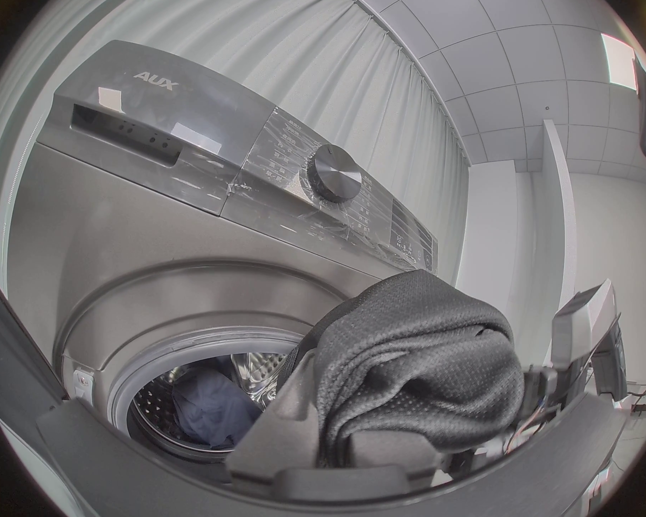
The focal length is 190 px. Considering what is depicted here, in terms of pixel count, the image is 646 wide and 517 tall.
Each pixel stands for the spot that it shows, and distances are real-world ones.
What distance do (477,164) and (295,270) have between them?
11.772 ft

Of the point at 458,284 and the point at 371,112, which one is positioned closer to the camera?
the point at 371,112

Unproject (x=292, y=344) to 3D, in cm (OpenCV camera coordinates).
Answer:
(-3.3, 9.2, 18.6)

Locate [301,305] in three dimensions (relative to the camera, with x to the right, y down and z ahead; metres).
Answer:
(-0.023, 0.050, 0.194)

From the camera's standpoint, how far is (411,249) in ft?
0.885

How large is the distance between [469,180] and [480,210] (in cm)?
61.7

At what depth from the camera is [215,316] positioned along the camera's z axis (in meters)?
0.148

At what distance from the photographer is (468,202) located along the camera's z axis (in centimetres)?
221.5

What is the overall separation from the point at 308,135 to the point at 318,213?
84mm

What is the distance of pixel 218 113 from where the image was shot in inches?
4.39

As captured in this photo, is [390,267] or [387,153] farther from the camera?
[387,153]

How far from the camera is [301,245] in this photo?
6.77 inches

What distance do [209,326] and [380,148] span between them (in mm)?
1235

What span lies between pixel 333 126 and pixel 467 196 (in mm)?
2587

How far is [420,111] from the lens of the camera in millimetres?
1303

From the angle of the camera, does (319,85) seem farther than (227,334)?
Yes

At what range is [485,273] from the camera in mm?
1810

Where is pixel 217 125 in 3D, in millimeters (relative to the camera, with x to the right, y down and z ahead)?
(-83, -102, 111)

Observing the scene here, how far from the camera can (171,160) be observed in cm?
10.3

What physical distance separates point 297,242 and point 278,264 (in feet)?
0.088

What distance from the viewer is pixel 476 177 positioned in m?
2.194

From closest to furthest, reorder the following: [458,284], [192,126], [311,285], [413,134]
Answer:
[192,126] < [311,285] < [413,134] < [458,284]

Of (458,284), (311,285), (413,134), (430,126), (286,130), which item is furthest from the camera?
(458,284)
